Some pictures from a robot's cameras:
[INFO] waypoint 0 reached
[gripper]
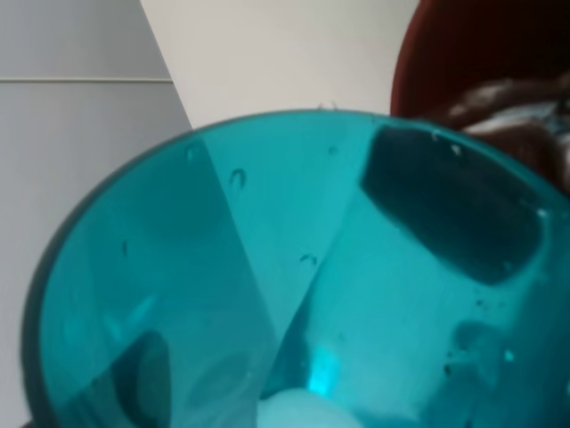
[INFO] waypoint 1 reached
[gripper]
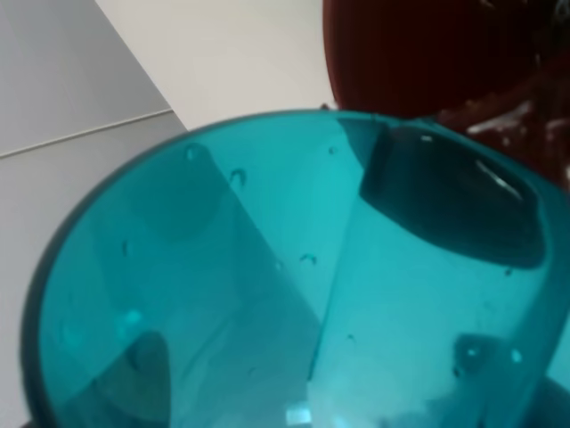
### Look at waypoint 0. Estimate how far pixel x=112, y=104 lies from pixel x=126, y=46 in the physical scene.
72 millimetres

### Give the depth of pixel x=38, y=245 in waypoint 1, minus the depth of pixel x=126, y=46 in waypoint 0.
-85 millimetres

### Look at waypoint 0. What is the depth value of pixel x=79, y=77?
522 millimetres

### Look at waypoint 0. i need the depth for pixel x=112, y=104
525 millimetres

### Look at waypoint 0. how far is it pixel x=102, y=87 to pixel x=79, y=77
23 millimetres

